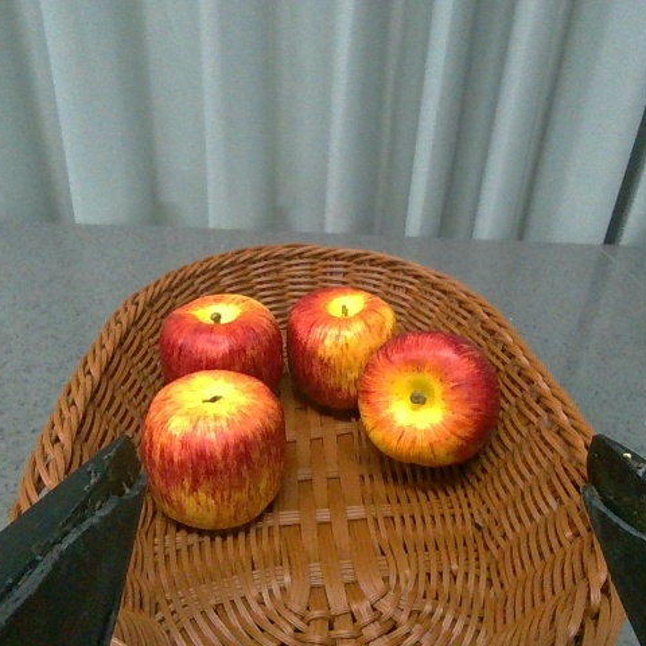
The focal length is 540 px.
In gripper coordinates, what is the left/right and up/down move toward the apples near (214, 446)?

You'd move 0.047 m left and 0.086 m down.

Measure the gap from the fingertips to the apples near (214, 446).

Estimated at 0.136 m.

